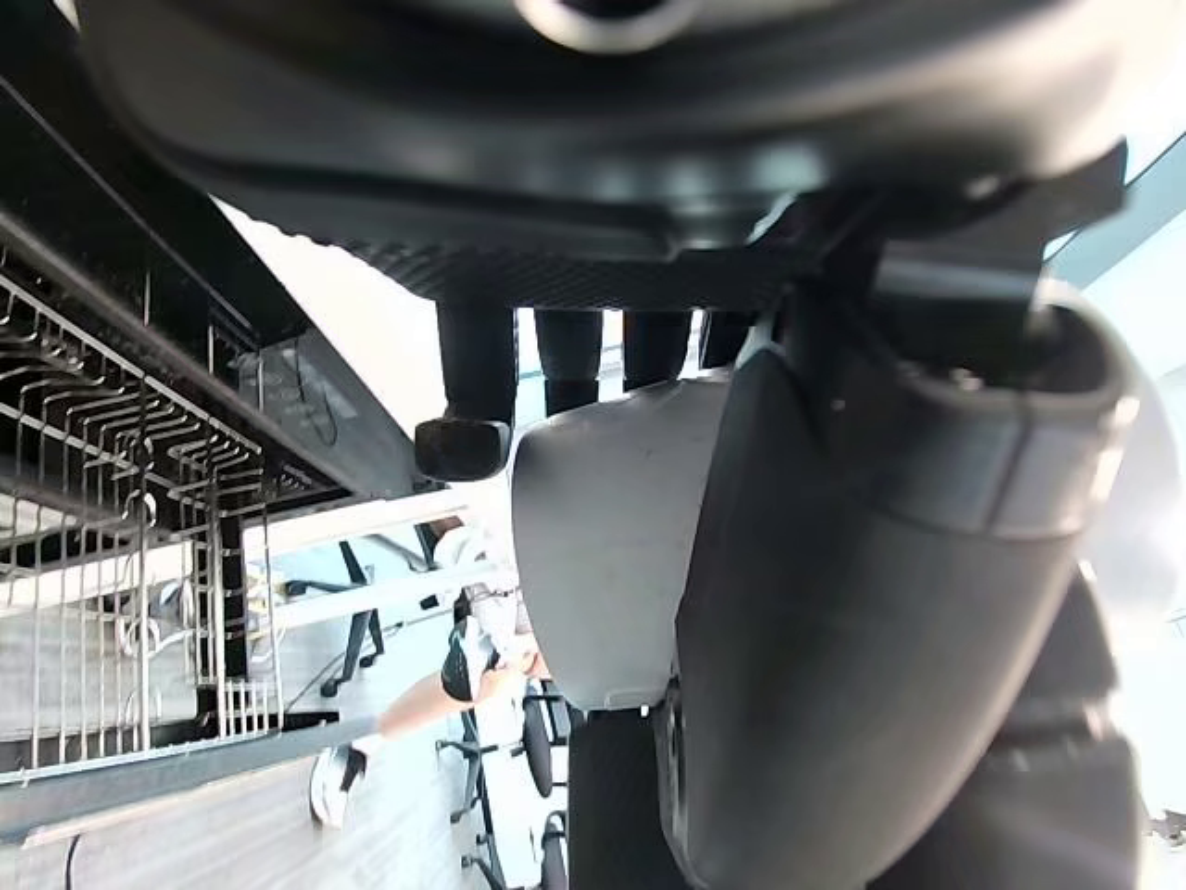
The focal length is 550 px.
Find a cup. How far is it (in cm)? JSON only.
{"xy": [601, 538], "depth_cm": 10.7}
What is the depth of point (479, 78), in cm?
3.9
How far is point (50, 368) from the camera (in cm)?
44.4
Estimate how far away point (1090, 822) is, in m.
0.07
